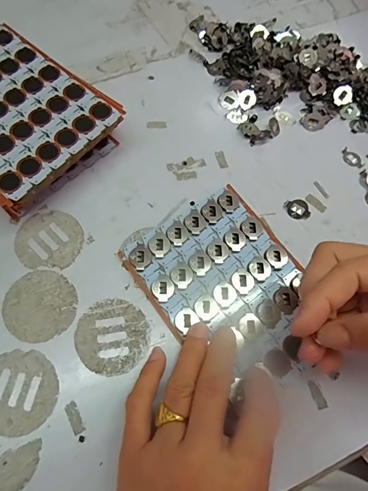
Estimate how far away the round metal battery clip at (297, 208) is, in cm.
29.8
